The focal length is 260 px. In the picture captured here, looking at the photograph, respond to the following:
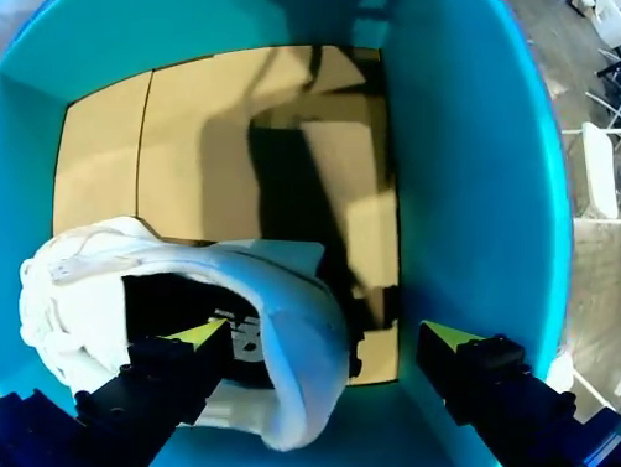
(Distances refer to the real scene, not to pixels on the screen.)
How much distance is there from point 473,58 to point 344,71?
13.4 cm

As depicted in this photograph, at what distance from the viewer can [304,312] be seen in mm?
99

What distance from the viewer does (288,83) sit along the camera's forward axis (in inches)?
7.22

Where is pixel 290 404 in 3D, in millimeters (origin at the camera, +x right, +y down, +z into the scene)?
(-7, 49, 64)

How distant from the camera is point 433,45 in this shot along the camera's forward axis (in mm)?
96

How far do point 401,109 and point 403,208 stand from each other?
0.230 feet

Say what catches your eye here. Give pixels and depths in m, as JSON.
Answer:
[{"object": "box wall", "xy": [465, 170], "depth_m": 0.094}]

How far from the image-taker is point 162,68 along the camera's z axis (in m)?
0.18

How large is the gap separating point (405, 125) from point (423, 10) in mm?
79

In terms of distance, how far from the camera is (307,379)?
72mm

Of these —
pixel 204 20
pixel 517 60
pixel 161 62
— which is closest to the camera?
pixel 517 60

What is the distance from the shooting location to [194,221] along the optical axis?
185 millimetres

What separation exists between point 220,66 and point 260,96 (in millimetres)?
53

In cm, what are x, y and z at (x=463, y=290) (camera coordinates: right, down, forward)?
(6.7, 2.6, 10.0)

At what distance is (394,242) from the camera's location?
0.18 metres

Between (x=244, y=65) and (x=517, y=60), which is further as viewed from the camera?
(x=244, y=65)

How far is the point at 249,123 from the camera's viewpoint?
184 mm

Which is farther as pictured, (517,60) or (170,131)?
(170,131)
